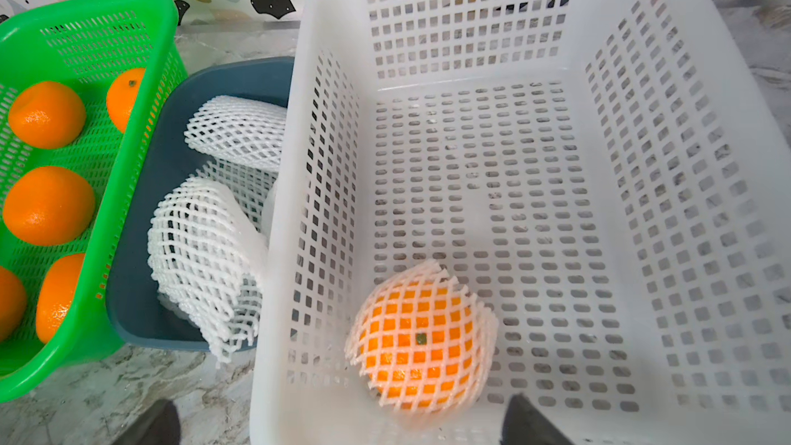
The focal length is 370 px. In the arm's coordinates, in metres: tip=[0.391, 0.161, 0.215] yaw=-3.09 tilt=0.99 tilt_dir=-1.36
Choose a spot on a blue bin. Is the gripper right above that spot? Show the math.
Blue bin: pixel (147, 324)
Going straight down, the gripper lands at: (398, 424)
Offset right in the image ≈ -0.195 m
Offset up in the image ≈ 0.064 m
Image right, in the arm's axes = (cos(yaw), sin(yaw)) = (cos(-3.09), sin(-3.09)) = (-0.999, -0.052)
Image up, in the arm's axes = (-sin(yaw), cos(yaw)) = (0.052, -0.999)
Move = offset right × image right + offset up × image up = -0.195 × (-0.999, -0.052) + 0.064 × (0.052, -0.999) = (0.198, -0.054) m
Goal = tip + move = (0.391, 0.161) + (0.198, -0.054) = (0.589, 0.107) m
Distance to move = √(0.198² + (-0.054)²) = 0.205 m
Lined up (within 0.02 m)? 0.205 ≥ 0.02, so no
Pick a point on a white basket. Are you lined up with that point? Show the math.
White basket: pixel (543, 137)
Going straight down, the gripper lands at: (398, 424)
Offset right in the image ≈ 0.135 m
Offset up in the image ≈ 0.203 m
Image right, in the arm's axes = (cos(yaw), sin(yaw)) = (cos(-3.09), sin(-3.09)) = (-0.999, -0.052)
Image up, in the arm's axes = (-sin(yaw), cos(yaw)) = (0.052, -0.999)
Move = offset right × image right + offset up × image up = 0.135 × (-0.999, -0.052) + 0.203 × (0.052, -0.999) = (-0.124, -0.210) m
Goal = tip + move = (0.391, 0.161) + (-0.124, -0.210) = (0.267, -0.049) m
Distance to move = √((-0.124)² + (-0.210)²) = 0.244 m
Lined up (within 0.02 m)? 0.244 ≥ 0.02, so no
